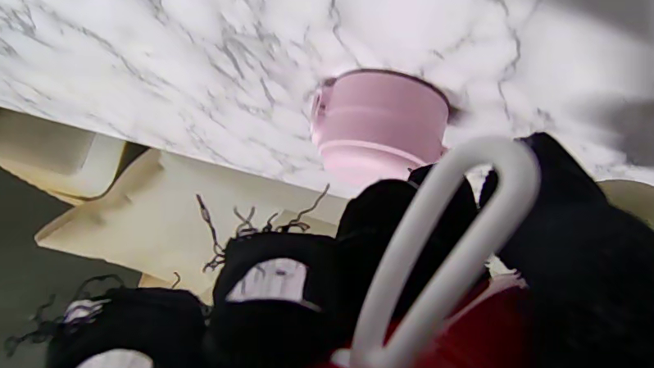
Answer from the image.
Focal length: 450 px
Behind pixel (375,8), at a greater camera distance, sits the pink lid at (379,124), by 3.4 cm.
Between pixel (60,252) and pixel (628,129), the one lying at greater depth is pixel (60,252).
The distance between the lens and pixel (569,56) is 17.1 cm.
